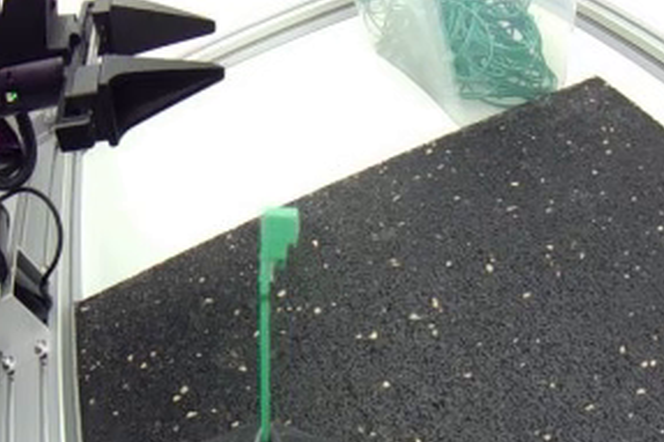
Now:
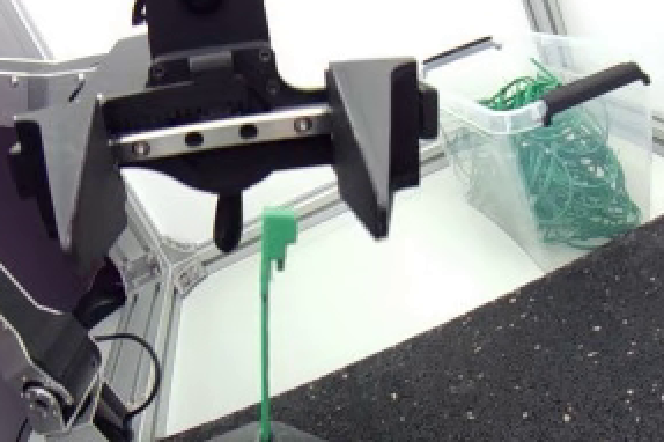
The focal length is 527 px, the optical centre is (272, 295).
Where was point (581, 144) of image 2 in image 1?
[501, 8]
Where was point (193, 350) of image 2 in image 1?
[99, 206]
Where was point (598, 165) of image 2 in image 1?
[516, 29]
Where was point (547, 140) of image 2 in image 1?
[468, 0]
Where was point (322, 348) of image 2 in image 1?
[235, 196]
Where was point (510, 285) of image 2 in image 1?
[425, 137]
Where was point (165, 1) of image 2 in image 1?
moved
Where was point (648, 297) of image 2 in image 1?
[565, 159]
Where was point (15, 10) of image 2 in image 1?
out of view
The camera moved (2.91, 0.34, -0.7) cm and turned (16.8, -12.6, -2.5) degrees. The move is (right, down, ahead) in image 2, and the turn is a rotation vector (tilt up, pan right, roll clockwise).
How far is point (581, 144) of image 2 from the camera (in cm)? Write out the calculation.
Same point in image 1: (501, 8)
Lens distortion: too large to triangulate
Depth by eye ≈ 38.8 cm
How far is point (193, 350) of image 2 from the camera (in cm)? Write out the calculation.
Same point in image 1: (99, 206)
Lens distortion: too large to triangulate
Depth by eye ≈ 64.5 cm
